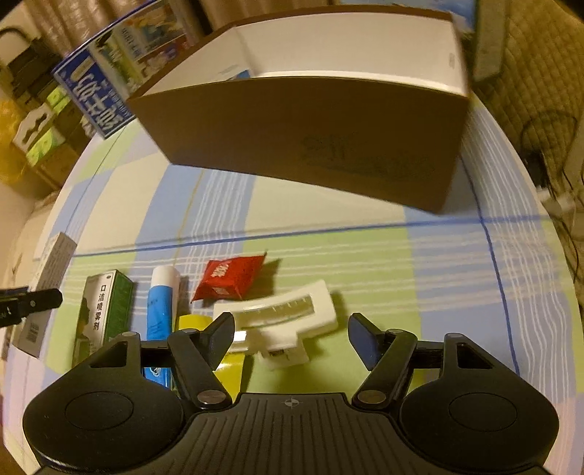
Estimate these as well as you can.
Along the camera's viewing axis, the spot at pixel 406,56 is twenty-eight centimetres out.
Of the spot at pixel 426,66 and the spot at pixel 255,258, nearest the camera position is the spot at pixel 255,258.
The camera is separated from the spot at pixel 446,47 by twenty-three centimetres.
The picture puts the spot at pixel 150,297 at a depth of twenty-two centimetres.
